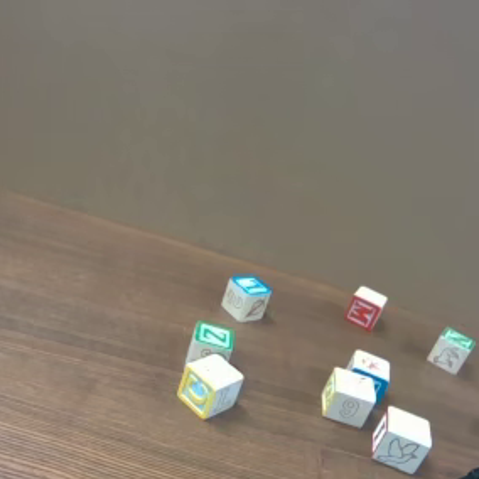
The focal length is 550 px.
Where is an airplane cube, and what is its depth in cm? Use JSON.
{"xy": [403, 430], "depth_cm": 37.5}
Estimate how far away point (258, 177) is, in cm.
58.9
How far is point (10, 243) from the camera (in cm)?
52.5
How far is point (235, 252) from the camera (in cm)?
63.2
